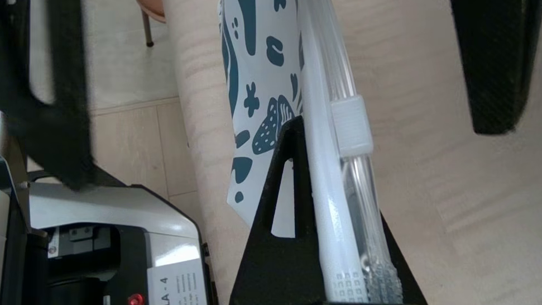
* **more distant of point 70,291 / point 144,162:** point 144,162
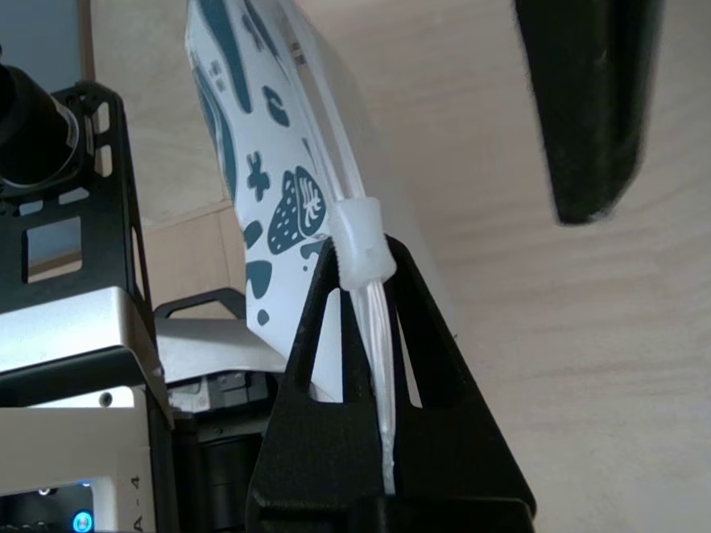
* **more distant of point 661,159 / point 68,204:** point 68,204
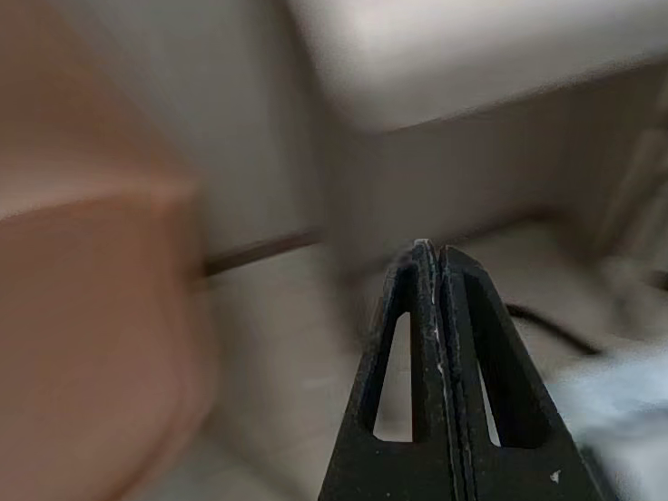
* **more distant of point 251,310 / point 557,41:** point 251,310
